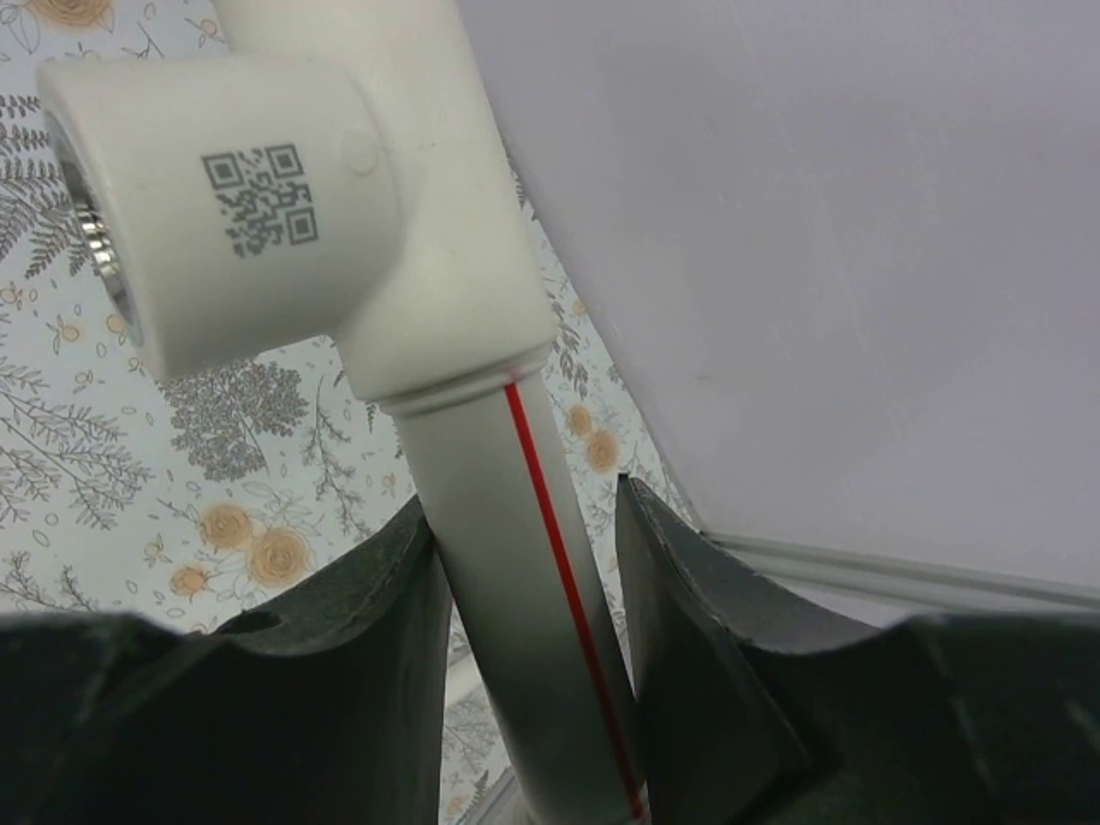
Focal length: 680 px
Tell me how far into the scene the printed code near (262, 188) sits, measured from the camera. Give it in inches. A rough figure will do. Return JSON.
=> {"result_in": 3}
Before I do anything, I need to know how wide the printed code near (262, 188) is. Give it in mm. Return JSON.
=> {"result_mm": 10}
